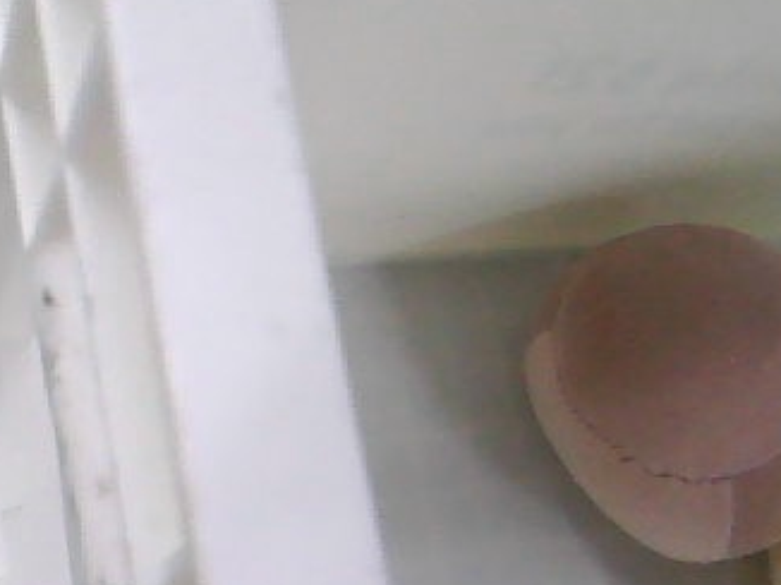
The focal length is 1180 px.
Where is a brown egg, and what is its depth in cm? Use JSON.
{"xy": [686, 389], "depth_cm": 29.3}
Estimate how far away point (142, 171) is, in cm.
8.8
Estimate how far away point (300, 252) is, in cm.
8.9
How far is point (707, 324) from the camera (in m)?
0.30
